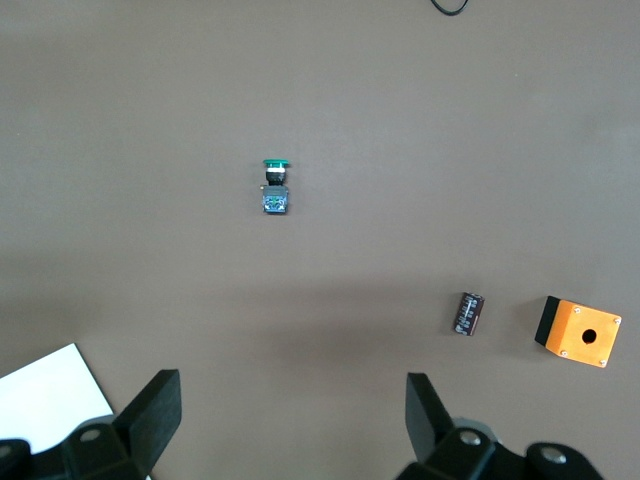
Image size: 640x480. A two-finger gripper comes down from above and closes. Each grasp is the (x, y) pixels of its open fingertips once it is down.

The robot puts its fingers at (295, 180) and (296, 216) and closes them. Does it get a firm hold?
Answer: No

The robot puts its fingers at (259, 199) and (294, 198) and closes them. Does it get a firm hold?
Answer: Yes

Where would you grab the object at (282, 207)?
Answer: [[259, 199], [295, 199]]

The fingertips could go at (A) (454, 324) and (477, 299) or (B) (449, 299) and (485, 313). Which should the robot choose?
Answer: B

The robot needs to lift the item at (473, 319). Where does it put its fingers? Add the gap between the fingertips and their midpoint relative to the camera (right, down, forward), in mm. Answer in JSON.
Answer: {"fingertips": [[449, 307], [481, 317]], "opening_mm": 52, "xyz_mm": [223, 110, 602]}

